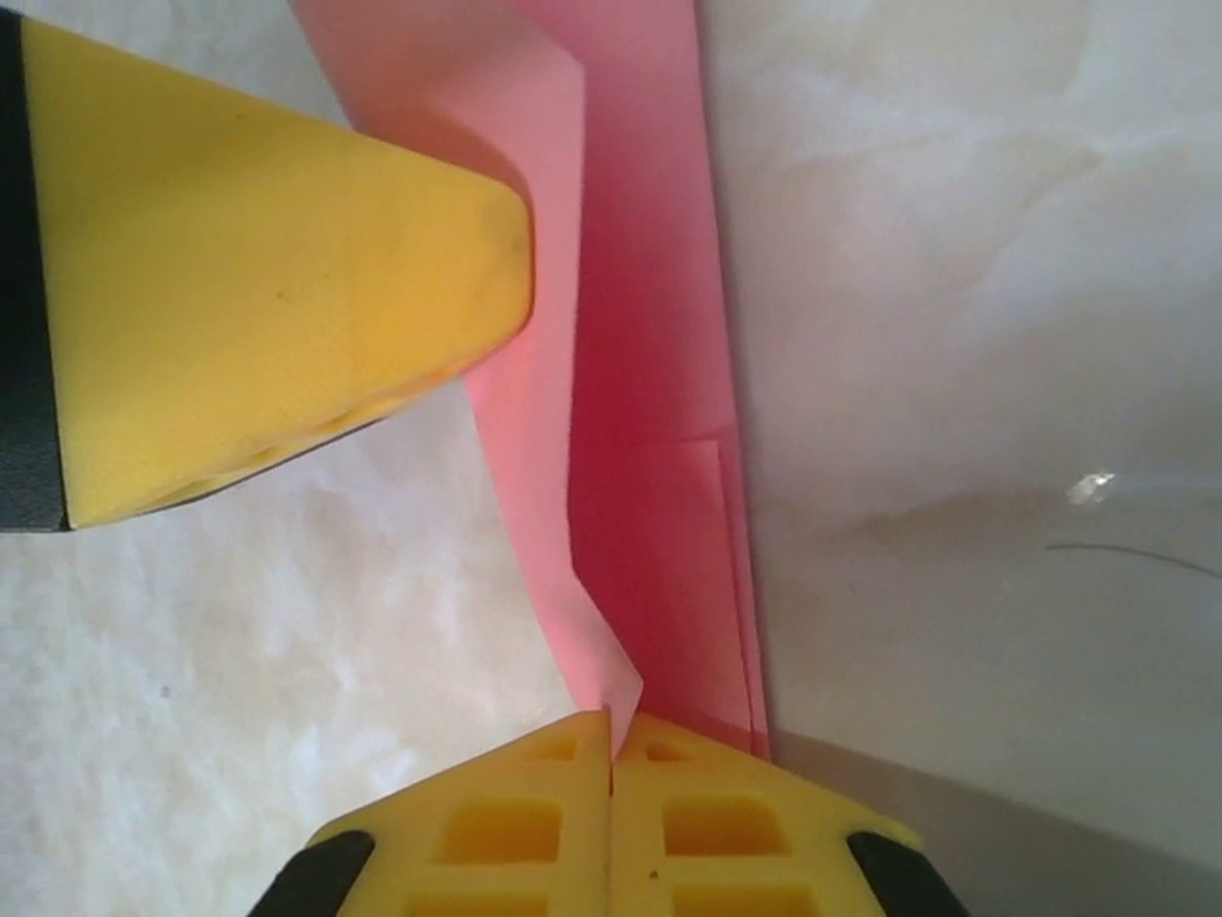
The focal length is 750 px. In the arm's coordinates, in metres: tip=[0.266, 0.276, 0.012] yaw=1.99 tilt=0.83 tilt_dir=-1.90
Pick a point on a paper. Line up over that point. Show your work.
Paper: pixel (646, 339)
Spot straight below the gripper: (637, 742)
Error right in the picture ~ 0.005 m
Error up in the picture ~ 0.051 m
Picture right, in the arm's axes = (cos(yaw), sin(yaw)) = (cos(1.99), sin(1.99)) = (-0.407, 0.913)
Picture up, in the arm's axes = (-sin(yaw), cos(yaw)) = (-0.913, -0.407)
Move = error right * picture right + error up * picture up = 0.005 * (-0.407, 0.913) + 0.051 * (-0.913, -0.407) = (-0.049, -0.016) m
Target = tip + move = (0.266, 0.276) + (-0.049, -0.016) = (0.217, 0.260) m
Length of the move = sqrt((-0.049)**2 + (-0.016)**2) = 0.052 m
Lined up to begin with (within 0.02 m)? 0.052 >= 0.02, so no
